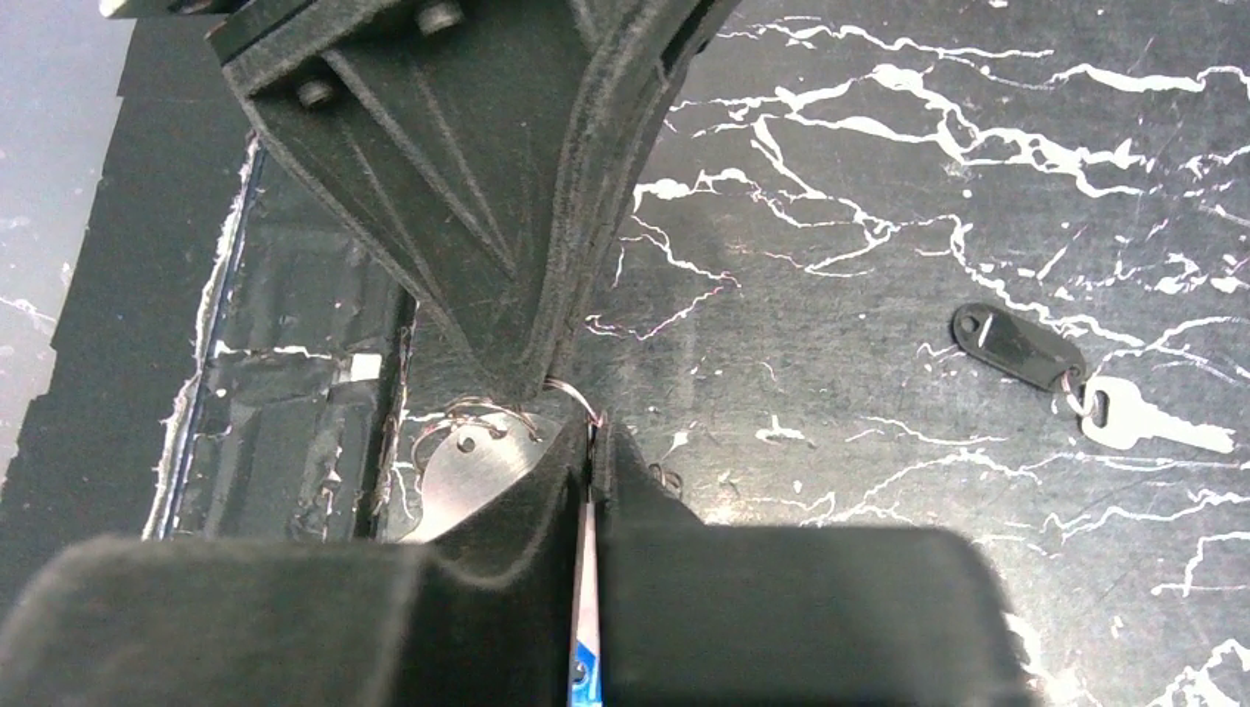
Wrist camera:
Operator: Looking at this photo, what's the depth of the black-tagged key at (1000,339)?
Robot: About 23.1 centimeters
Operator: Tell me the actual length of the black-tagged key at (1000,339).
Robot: About 4.9 centimeters
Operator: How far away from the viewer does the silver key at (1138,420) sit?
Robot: About 22.4 centimeters
